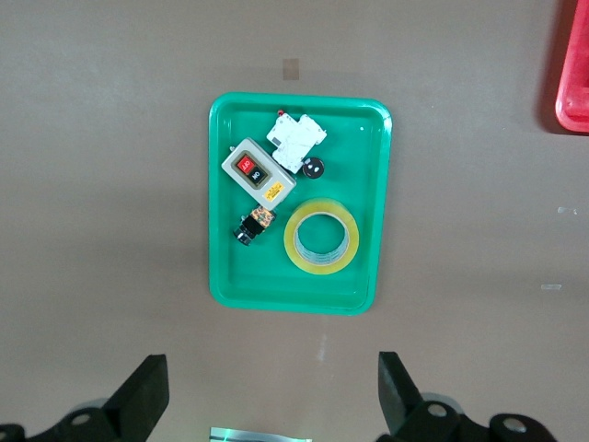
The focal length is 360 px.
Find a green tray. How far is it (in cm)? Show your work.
Pixel: (254, 276)
Opposite edges: (291, 311), (302, 95)
Apparent size = sqrt((302 - 291)**2 + (311 - 95)**2) = 216 px
True size ~ 33.4 cm
Distance = focal length * true size / apparent size = 360 * 33.4 / 216 = 55.7 cm
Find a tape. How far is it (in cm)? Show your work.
Pixel: (328, 262)
Opposite edges: (321, 198), (321, 273)
Apparent size = 273 - 198 = 75 px
True size ~ 11.4 cm
Distance = focal length * true size / apparent size = 360 * 11.4 / 75 = 54.7 cm
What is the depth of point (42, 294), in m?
0.621
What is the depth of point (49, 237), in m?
0.596
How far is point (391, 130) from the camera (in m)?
0.534
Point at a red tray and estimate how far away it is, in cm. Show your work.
Pixel: (573, 89)
Opposite edges: (572, 24), (572, 130)
Apparent size = 130 - 24 = 106 px
True size ~ 13.9 cm
Distance = focal length * true size / apparent size = 360 * 13.9 / 106 = 47.2 cm
